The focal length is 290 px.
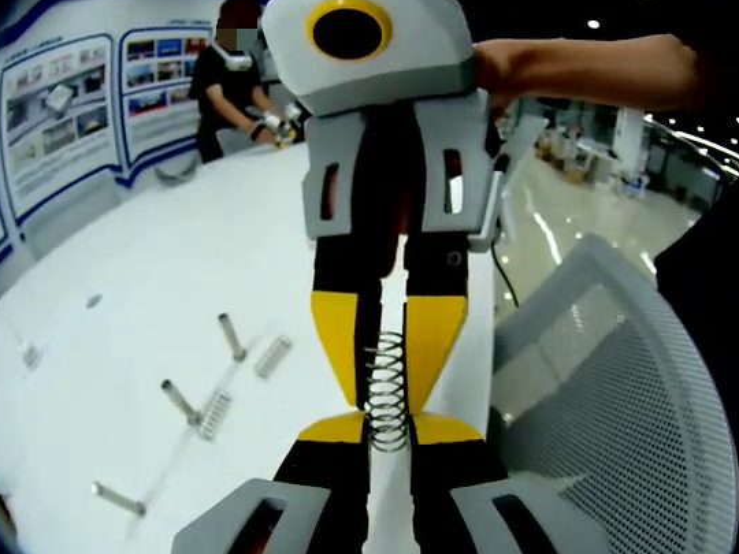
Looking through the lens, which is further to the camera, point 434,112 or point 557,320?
point 557,320

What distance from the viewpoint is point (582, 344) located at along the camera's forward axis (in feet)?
0.675

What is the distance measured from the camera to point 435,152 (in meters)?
0.100

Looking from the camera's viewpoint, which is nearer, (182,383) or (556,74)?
(556,74)

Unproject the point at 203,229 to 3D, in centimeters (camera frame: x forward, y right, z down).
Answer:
(53.2, -34.9, -10.0)

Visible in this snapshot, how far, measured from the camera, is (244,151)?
1.296m

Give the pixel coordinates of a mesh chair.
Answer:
(621,394)

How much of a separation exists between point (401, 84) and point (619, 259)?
228 mm

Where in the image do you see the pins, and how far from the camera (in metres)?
(181, 402), 0.189 metres

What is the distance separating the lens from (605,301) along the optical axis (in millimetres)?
192

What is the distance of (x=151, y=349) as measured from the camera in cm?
27.1

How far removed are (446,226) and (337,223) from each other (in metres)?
0.042

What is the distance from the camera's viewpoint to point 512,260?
1950 mm

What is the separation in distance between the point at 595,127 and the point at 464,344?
242.06 inches

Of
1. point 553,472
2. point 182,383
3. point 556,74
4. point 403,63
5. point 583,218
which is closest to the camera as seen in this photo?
point 403,63

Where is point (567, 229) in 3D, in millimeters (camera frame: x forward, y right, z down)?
(2467, 2033, -497)

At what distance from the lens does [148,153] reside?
1608 millimetres

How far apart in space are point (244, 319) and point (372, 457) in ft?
0.720

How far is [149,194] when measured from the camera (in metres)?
0.800
